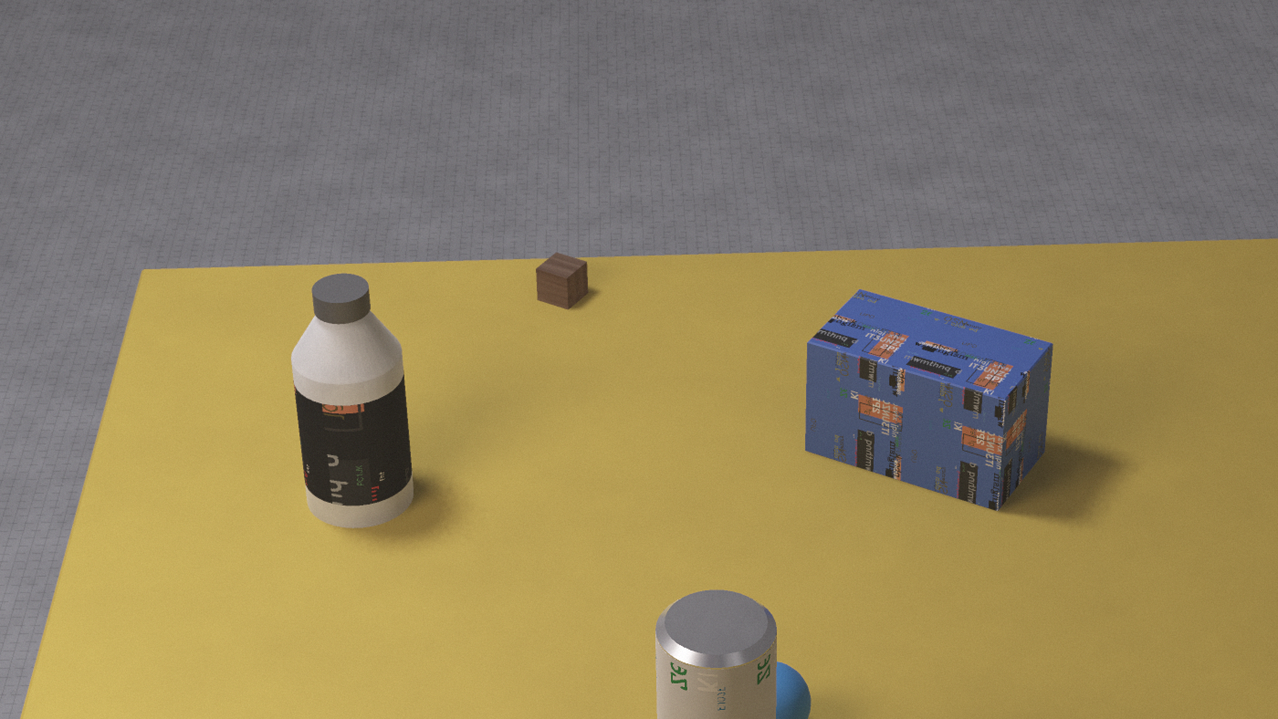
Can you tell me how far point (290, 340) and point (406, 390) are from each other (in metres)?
0.09

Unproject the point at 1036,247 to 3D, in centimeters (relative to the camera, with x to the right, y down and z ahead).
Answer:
(25.3, -7.1, 165.6)

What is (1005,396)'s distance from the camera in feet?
4.54

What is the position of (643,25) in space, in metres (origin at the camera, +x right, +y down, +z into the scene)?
(0.005, -0.434, 3.373)

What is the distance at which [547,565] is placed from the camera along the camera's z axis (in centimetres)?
139.0

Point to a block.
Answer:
[561, 280]

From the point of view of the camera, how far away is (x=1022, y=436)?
4.672 ft

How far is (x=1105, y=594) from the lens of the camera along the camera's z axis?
4.460ft

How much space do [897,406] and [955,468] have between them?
46 millimetres

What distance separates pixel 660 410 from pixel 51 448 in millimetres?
1238

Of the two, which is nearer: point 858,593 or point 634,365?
point 858,593

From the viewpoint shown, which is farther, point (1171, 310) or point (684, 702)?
point (1171, 310)

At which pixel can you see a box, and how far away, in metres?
[927, 398], 1.408 metres

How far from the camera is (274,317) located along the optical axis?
1605 mm

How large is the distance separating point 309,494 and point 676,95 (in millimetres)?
1837

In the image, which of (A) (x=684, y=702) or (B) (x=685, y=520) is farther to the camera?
(B) (x=685, y=520)

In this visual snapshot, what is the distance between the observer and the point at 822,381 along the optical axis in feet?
4.73

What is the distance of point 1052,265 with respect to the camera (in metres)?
1.64

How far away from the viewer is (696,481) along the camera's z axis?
1451 mm
